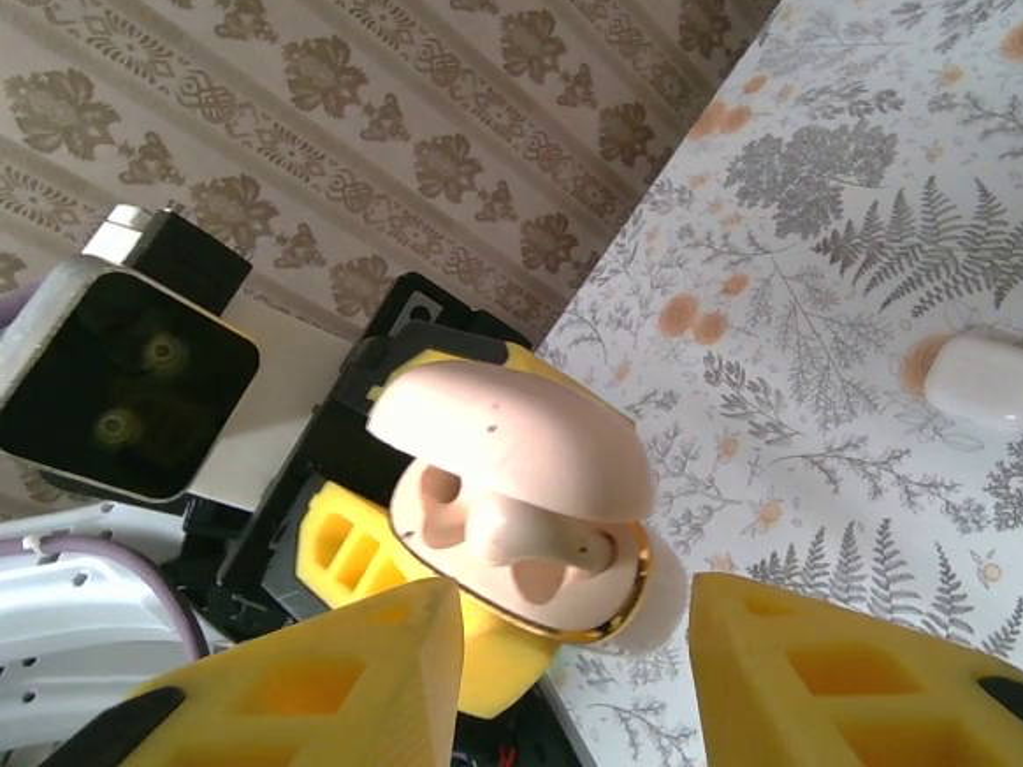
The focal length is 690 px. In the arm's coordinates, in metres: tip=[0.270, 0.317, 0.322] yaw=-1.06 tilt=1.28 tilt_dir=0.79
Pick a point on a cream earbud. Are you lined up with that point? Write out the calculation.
Cream earbud: at (510, 530)
Spot straight below the gripper: (603, 616)
Error right in the picture ≈ -0.002 m
Error up in the picture ≈ 0.008 m
Picture right, in the arm's axes = (cos(yaw), sin(yaw)) = (cos(-1.06), sin(-1.06)) = (0.489, -0.872)
Picture up, in the arm's axes = (-sin(yaw), cos(yaw)) = (0.872, 0.489)
Move = error right * picture right + error up * picture up = -0.002 * (0.489, -0.872) + 0.008 * (0.872, 0.489) = (0.006, 0.006) m
Goal = tip + move = (0.270, 0.317) + (0.006, 0.006) = (0.276, 0.323) m
Distance to move = sqrt(0.006^2 + 0.006^2) = 0.008 m
Lined up (within 0.02 m)? 0.008 < 0.02, so yes
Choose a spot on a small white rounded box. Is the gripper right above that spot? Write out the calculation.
Small white rounded box: at (993, 384)
Spot straight below the gripper: (603, 616)
Error right in the picture ≈ 0.034 m
Error up in the picture ≈ 0.177 m
Picture right, in the arm's axes = (cos(yaw), sin(yaw)) = (cos(-1.06), sin(-1.06)) = (0.489, -0.872)
Picture up, in the arm's axes = (-sin(yaw), cos(yaw)) = (0.872, 0.489)
Move = error right * picture right + error up * picture up = 0.034 * (0.489, -0.872) + 0.177 * (0.872, 0.489) = (0.171, 0.057) m
Goal = tip + move = (0.270, 0.317) + (0.171, 0.057) = (0.441, 0.374) m
Distance to move = sqrt(0.171^2 + 0.057^2) = 0.180 m
Lined up (within 0.02 m)? 0.180 >= 0.02, so no
